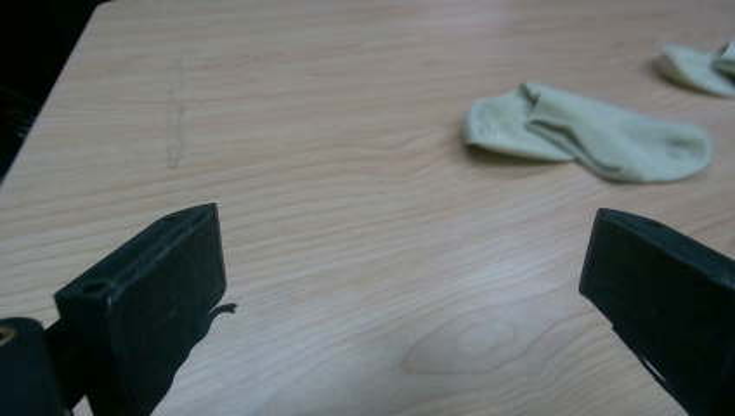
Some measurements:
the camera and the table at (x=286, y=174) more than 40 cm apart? no
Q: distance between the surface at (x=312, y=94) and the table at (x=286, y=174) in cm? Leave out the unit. 9.2
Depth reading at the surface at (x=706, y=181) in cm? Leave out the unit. 20.6
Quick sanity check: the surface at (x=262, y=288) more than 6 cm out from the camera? yes
